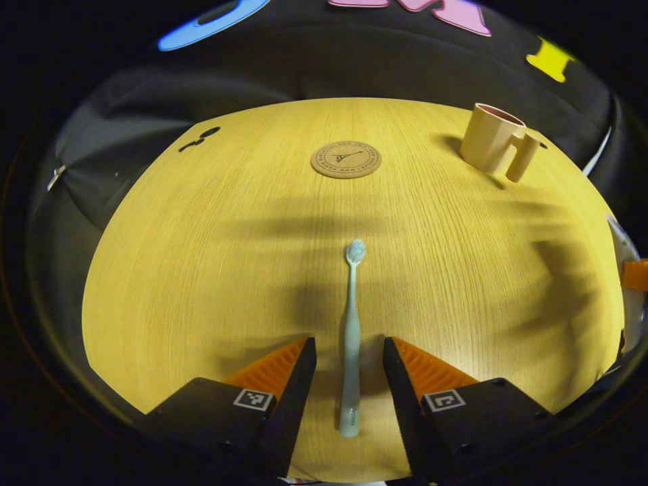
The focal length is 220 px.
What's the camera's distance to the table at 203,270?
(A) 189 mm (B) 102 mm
A
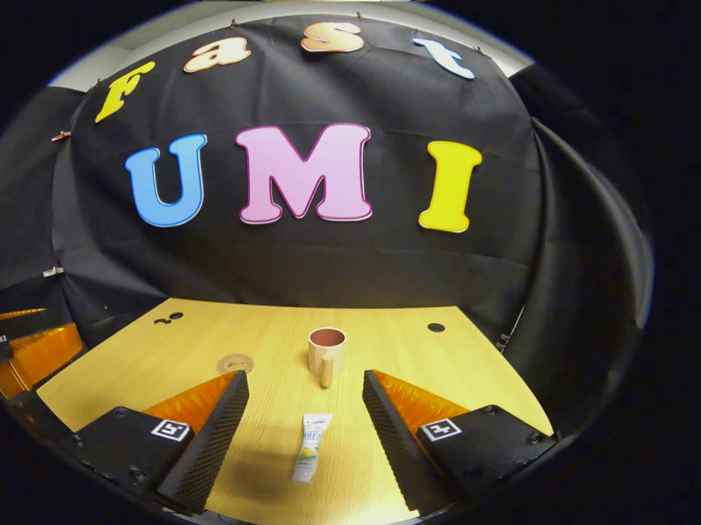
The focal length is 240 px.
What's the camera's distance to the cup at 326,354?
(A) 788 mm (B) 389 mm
B
